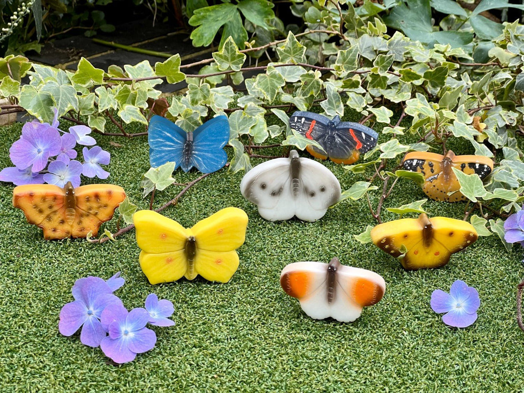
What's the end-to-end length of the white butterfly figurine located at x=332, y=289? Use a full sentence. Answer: Taking its longest dimension, the white butterfly figurine located at x=332, y=289 measures about 0.066 meters.
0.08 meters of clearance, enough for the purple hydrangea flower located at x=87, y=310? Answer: yes
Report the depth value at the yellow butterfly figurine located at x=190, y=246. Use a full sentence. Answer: As far as I can tell, the yellow butterfly figurine located at x=190, y=246 is 0.572 meters from the camera.
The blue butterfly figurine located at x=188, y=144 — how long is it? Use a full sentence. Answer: The estimate for the length of the blue butterfly figurine located at x=188, y=144 is 0.063 meters.
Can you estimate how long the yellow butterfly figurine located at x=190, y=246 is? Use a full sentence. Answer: In real life, the yellow butterfly figurine located at x=190, y=246 is about 0.069 meters long.
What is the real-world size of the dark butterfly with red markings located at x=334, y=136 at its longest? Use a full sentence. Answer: The longest visible dimension of the dark butterfly with red markings located at x=334, y=136 is 0.073 meters.
